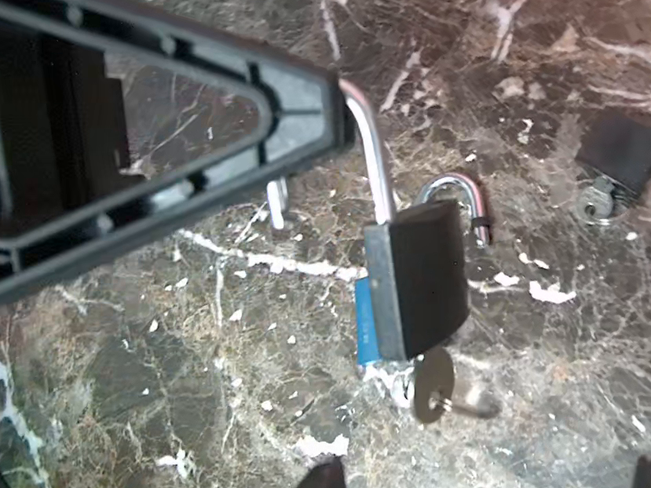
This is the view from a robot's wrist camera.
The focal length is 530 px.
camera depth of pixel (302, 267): 12.5 inches
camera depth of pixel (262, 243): 13.5 inches
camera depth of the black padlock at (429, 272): 4.5 inches
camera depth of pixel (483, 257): 9.7 inches
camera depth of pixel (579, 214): 8.4 inches
